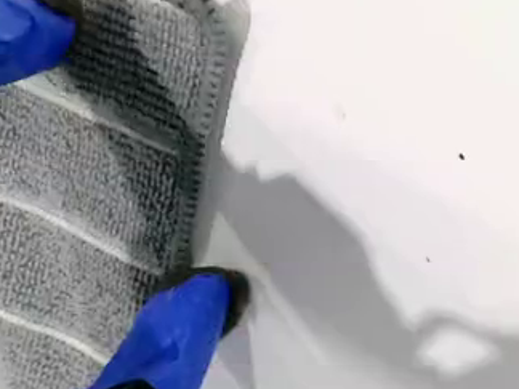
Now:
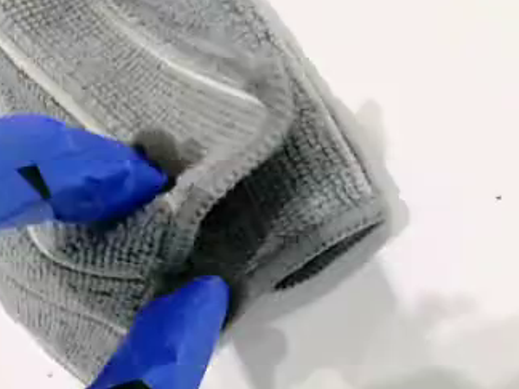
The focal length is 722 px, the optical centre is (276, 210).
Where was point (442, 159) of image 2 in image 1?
out of view
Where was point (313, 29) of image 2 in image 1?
out of view
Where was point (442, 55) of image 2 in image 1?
out of view
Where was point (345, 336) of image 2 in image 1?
out of view
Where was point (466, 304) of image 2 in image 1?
out of view
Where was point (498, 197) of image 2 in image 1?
out of view
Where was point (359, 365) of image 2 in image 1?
out of view
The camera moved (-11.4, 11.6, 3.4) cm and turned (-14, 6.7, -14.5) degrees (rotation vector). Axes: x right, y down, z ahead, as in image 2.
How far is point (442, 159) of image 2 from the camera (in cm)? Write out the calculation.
Match in image 1: out of view, so can't triangulate
Estimated depth ≈ 16.2 cm
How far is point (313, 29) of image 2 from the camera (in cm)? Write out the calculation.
Match in image 1: out of view, so can't triangulate
Estimated depth ≈ 16.5 cm
